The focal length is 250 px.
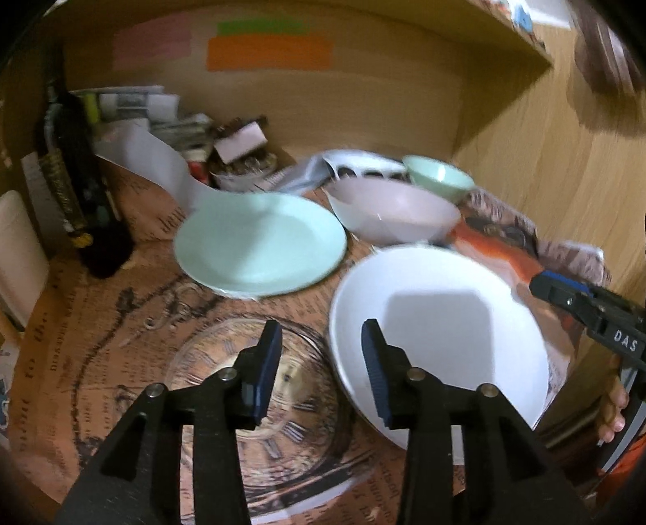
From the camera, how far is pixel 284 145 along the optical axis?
0.41m

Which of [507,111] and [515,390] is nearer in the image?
[515,390]

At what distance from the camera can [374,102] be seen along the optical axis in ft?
1.29

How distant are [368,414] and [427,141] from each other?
1.749ft

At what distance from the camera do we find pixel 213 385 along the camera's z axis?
0.07m

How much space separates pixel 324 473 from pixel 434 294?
17.1 centimetres

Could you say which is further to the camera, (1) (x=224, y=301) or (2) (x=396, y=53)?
(2) (x=396, y=53)

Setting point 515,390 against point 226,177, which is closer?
point 515,390

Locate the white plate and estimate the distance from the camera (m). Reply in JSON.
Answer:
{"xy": [438, 337], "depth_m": 0.184}

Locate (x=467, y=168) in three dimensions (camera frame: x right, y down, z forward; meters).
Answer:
(0.317, -0.206, 0.461)

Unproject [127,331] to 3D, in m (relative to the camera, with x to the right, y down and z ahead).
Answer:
(-0.167, 0.059, 0.162)

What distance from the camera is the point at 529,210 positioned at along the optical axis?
0.33 metres

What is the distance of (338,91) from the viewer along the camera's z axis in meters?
0.37

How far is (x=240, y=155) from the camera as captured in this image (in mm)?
333

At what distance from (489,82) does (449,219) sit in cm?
37.0

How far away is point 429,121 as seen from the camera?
0.44m

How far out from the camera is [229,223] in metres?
0.29

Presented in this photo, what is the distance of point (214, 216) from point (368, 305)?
0.714 feet
